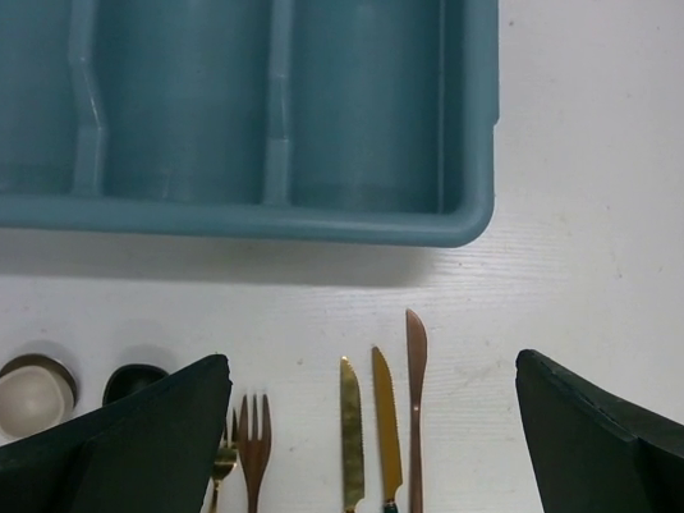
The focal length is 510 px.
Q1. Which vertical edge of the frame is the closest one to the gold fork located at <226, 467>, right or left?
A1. left

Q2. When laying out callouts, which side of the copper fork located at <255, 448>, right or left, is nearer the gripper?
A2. right

